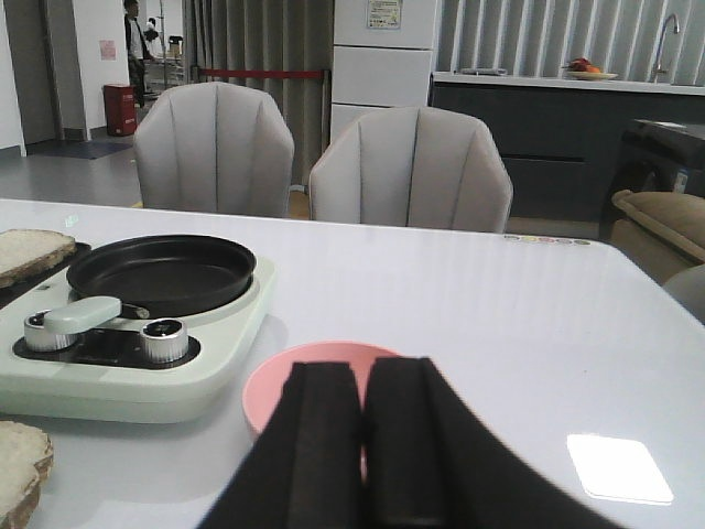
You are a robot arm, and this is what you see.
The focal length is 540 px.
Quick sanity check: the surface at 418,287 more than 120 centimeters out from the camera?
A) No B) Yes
A
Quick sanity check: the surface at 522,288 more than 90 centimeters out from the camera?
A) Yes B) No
B
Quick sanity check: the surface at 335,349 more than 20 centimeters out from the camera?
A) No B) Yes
B
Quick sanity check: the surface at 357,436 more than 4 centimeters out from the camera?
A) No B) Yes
B
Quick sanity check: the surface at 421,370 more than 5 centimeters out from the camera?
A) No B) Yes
B
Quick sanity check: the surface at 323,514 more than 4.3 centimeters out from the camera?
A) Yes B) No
A
